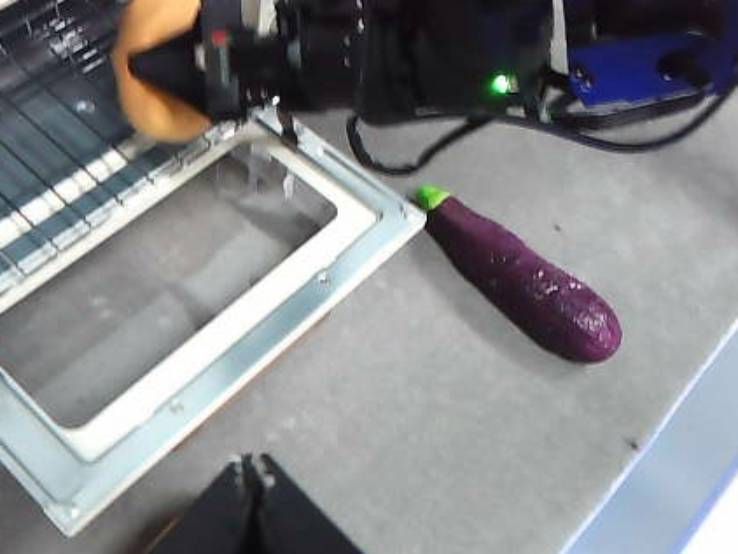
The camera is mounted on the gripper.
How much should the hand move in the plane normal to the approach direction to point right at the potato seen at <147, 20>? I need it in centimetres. The gripper should go 5.7 cm to the left and 7.3 cm up.
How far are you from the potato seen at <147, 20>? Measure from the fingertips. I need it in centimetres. About 36.5 cm straight-line.
